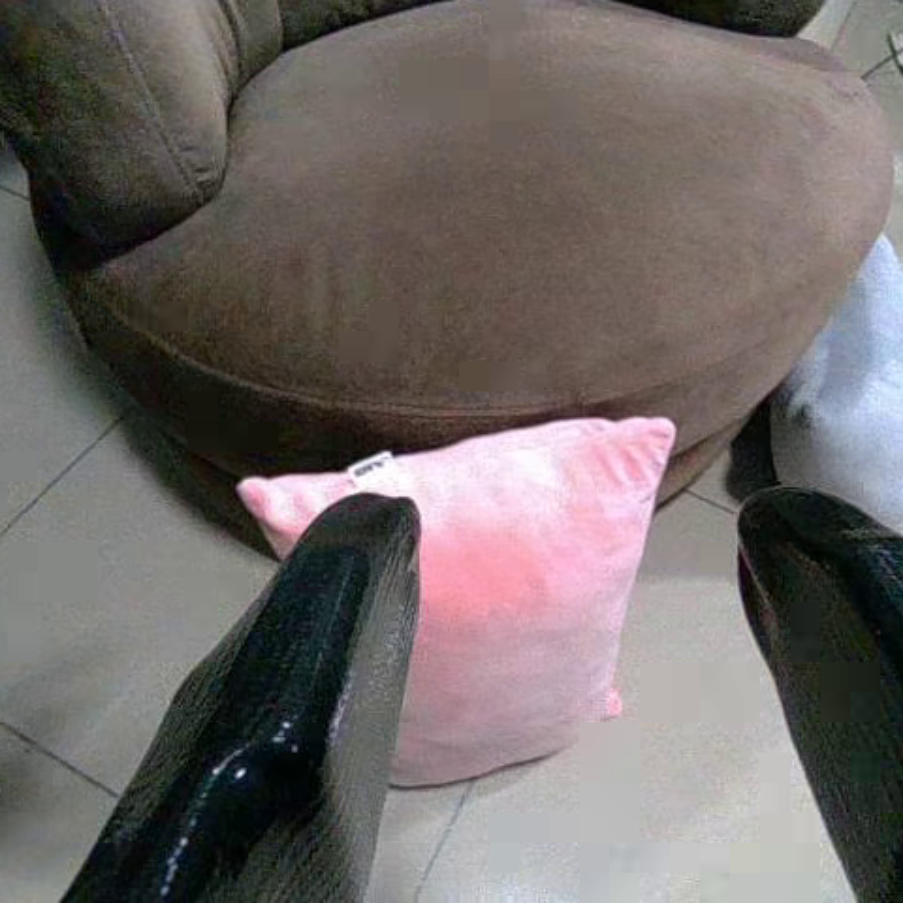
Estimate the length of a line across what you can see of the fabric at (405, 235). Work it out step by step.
Real size: about 71.5 cm
Edges: (53, 255), (887, 208)
Apparent size = sqrt((887 - 53)^2 + (255 - 208)^2) = 835 px
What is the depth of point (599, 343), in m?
0.540
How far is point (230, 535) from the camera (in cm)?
86.0
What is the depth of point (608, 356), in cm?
54.2
